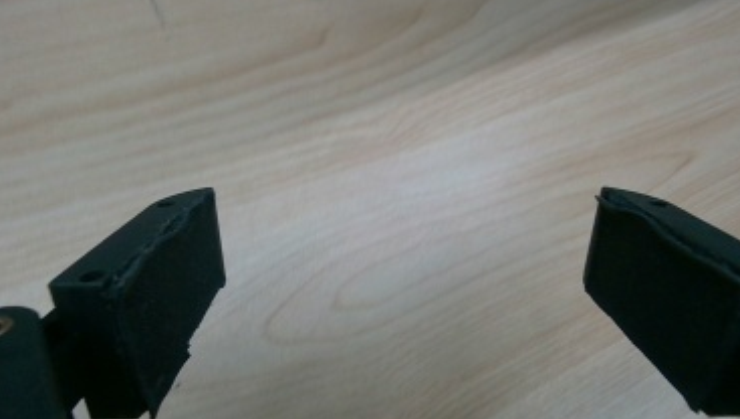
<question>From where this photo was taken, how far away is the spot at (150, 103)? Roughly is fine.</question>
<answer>169 mm</answer>
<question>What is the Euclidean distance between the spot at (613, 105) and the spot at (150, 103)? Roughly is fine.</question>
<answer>190 mm</answer>
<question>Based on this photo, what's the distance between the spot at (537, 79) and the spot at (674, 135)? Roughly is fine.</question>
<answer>60 mm</answer>
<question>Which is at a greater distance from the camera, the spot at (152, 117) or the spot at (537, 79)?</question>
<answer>the spot at (537, 79)</answer>
